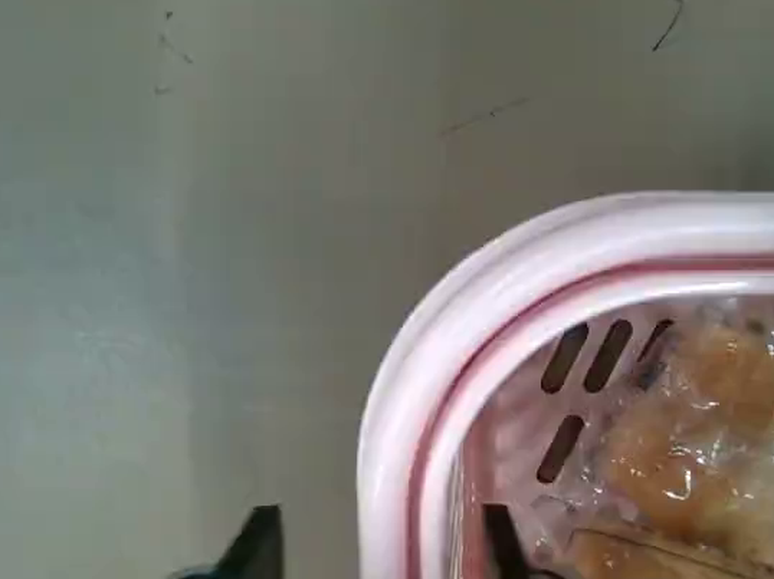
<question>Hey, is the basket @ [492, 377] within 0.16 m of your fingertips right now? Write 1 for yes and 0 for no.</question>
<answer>1</answer>
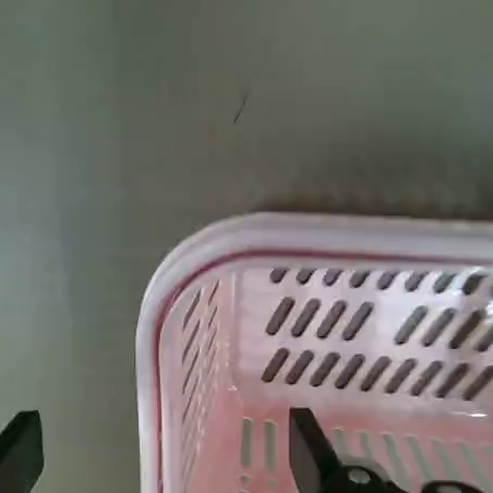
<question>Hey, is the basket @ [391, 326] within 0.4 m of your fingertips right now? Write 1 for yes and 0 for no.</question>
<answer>1</answer>
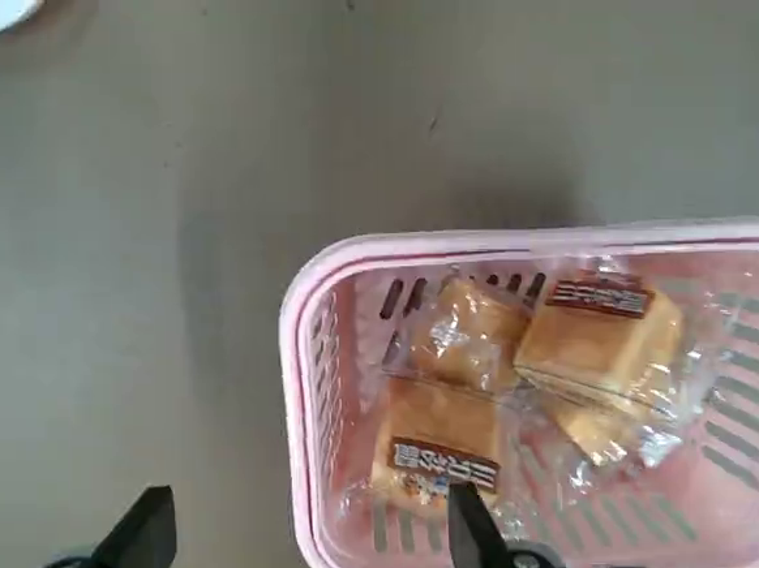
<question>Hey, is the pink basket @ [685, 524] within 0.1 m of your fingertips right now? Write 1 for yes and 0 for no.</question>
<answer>0</answer>
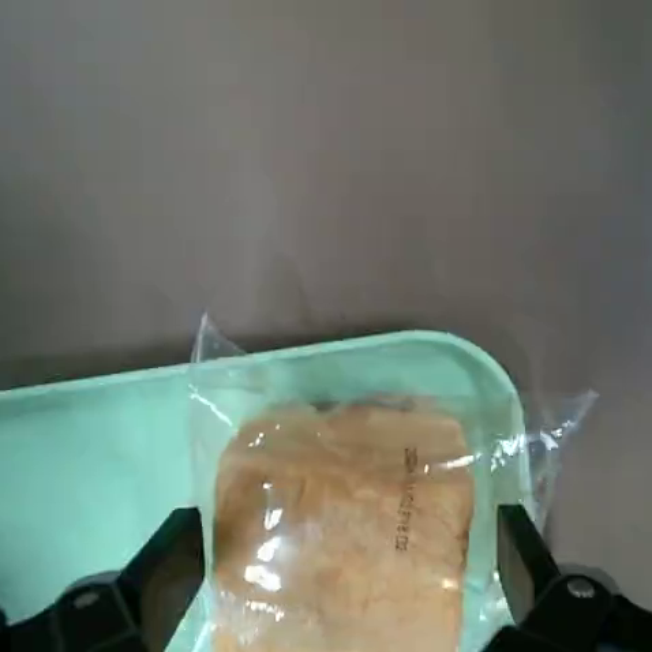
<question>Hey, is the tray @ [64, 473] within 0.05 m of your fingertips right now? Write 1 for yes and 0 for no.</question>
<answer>0</answer>
